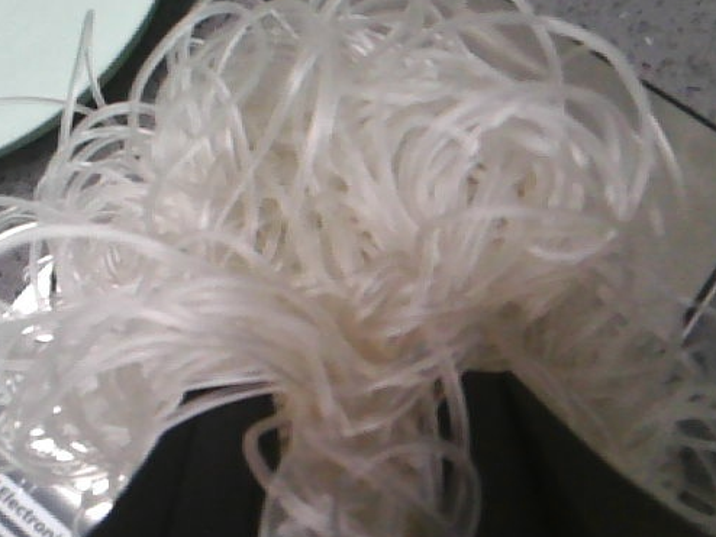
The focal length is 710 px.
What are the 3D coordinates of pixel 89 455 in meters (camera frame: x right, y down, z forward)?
(-0.051, 0.035, 0.135)

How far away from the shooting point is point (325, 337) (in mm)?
106

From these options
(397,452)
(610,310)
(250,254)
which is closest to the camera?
(397,452)

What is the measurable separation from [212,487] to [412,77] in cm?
8.2

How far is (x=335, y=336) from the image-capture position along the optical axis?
0.11 m

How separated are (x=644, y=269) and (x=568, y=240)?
48 millimetres

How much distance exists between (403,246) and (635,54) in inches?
6.16

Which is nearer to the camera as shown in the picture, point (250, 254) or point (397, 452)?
point (397, 452)

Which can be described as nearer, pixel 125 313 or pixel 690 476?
pixel 125 313

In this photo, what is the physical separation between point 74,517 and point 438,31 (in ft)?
0.48

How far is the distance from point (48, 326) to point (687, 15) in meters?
0.22

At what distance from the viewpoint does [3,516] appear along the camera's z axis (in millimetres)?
182

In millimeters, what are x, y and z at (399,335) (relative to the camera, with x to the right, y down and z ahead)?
(6, 10, 113)

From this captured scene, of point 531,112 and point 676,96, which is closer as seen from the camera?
point 531,112

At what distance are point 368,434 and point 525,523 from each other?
24mm

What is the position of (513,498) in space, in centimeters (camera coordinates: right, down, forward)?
(1.8, 2.7, 8.6)

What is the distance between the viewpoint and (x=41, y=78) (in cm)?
22.5

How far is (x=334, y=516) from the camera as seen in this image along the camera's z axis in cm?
9.2

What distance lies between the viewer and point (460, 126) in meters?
0.13

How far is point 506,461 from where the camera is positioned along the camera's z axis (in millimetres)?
91

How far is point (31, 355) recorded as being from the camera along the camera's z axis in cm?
15.0

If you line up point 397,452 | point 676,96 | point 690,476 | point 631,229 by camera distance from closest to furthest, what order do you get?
point 397,452 < point 631,229 < point 690,476 < point 676,96

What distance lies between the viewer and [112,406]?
12.3 centimetres
